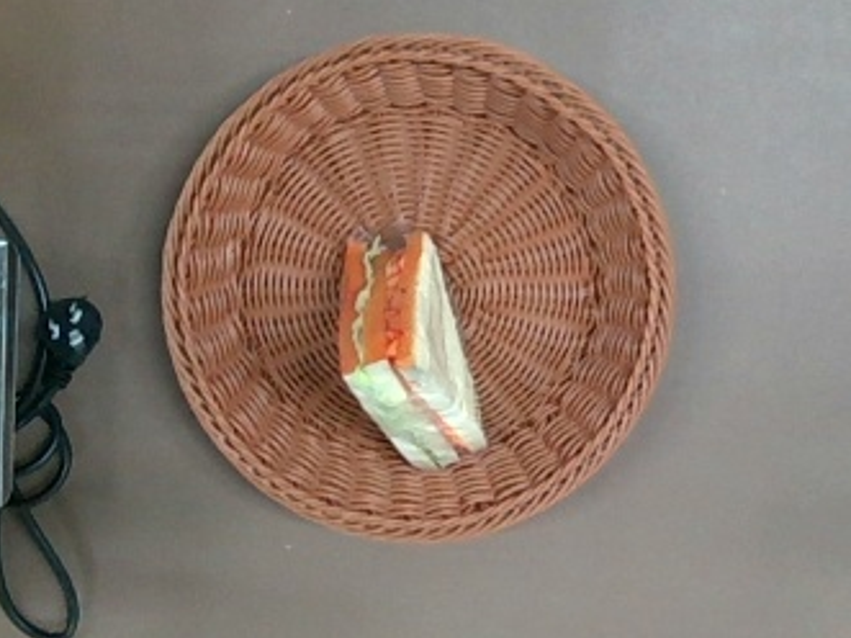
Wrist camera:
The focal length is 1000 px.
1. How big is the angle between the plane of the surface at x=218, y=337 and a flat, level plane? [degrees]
55°.
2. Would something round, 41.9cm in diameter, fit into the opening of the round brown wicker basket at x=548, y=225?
No.
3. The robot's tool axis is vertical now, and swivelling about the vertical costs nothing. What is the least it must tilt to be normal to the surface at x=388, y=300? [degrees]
65°.
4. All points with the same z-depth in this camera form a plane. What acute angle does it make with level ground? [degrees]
9°.
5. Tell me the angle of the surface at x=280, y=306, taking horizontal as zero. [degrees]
1°.
